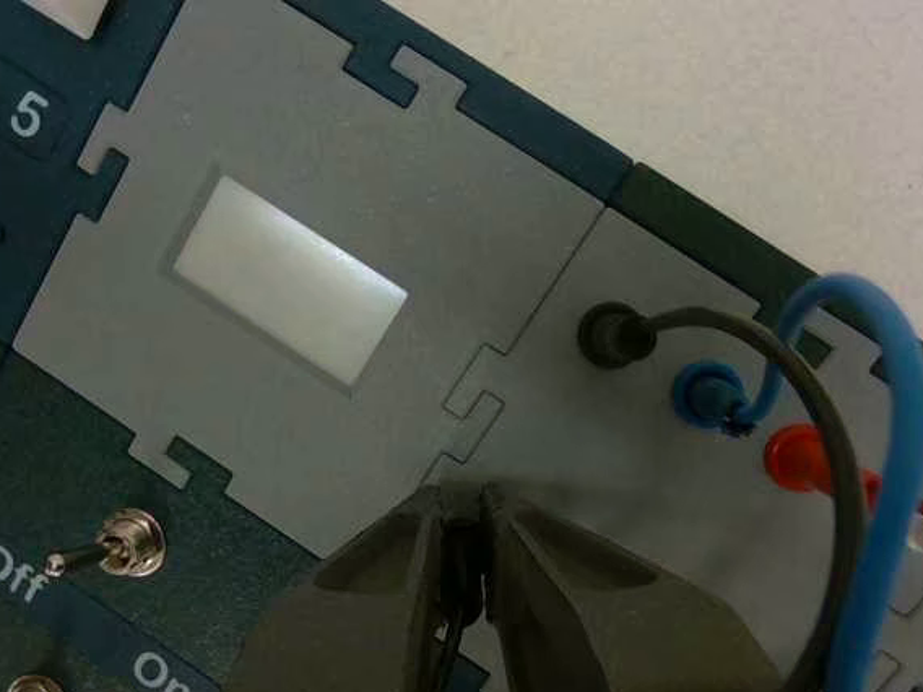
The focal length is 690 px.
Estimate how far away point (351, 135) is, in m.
0.145
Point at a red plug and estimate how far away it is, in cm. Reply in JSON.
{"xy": [800, 460], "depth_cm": 13.8}
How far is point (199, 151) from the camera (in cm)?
15.1
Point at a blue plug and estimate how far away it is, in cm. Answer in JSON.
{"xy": [707, 395], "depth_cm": 14.0}
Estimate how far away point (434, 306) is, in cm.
14.8
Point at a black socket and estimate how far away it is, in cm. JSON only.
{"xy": [613, 337], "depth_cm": 13.9}
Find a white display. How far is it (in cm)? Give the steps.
Position in the image: (293, 281)
Opposite edges: (195, 222), (379, 341)
Apparent span = √((379 − 195)² + (341 − 222)²) = 219 px
Real span ≈ 4.9 cm
Distance from the camera = focal length × real span / apparent span = 690 × 4.9 / 219 = 15.4 cm
